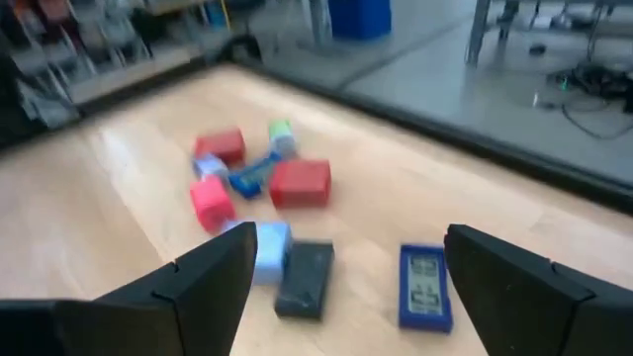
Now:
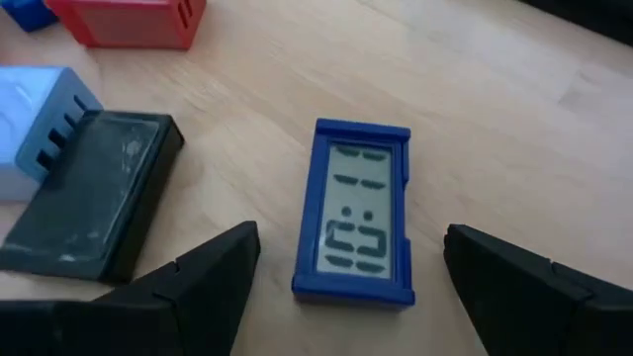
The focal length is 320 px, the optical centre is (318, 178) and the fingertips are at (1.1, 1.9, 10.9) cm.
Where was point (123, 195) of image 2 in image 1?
[320, 277]
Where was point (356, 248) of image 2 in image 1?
[425, 303]
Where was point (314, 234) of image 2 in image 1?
[405, 296]
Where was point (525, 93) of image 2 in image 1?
[510, 225]
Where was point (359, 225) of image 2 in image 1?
[426, 293]
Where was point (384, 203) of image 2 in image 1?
[436, 282]
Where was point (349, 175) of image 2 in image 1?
[418, 269]
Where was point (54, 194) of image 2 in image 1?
[291, 278]
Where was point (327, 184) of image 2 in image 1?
[409, 274]
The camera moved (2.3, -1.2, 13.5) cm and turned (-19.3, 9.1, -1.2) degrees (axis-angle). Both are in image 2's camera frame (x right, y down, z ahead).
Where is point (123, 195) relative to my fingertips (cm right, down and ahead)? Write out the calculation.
Same point in image 1: (320, 277)
Lens distortion: small
Corrected for the turn = (320, 277) rotated by (19.3, -9.1, 1.2) degrees = (268, 166)
Parallax in x = 268 - 123 = 145 px
Pixels from centre = 268 - 318 = -50 px
Depth = (focal length * move right - pixels from centre * move ahead) / parallax = (320 * 2.3 - (-50) * 13.5) / 145 = (736 - (-675)) / 145 = 1411 / 145 = 9.7 cm
Right of the camera = (x - centre x) * depth / focal length = (123 - 318) * 9.7 / 320 = -5.9 cm
Down from the camera = (y - centre y) * depth / focal length = (195 - 178) * 9.7 / 320 = 0.5 cm
From the fingertips = (right, down, depth) - fingertips = (-5.9, 0.5, 9.7) - (1.1, 1.9, 10.9) = (-7.0, -1.4, -1.2) cm
Between the fingers? no
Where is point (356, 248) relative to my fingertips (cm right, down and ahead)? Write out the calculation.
Same point in image 1: (425, 303)
Lens distortion: small
Corrected for the turn = (425, 303) rotated by (19.3, -9.1, 1.2) degrees = (364, 188)
Parallax in y = 188 - 248 = -60 px
Pixels from centre = 188 - 178 = 10 px
Depth = (focal length * move down - pixels from centre * move ahead) / parallax = (320 * (-1.2) - 10 * 13.5) / (-60) = (-384 - 135) / (-60) = -519 / (-60) = 8.7 cm
Right of the camera = (x - centre x) * depth / focal length = (356 - 318) * 8.7 / 320 = 1.0 cm
Down from the camera = (y - centre y) * depth / focal length = (248 - 178) * 8.7 / 320 = 1.9 cm
From the fingertips = (right, down, depth) - fingertips = (1.0, 1.9, 8.7) - (1.1, 1.9, 10.9) = (-0.1, 0.0, -2.2) cm
Between the fingers? yes
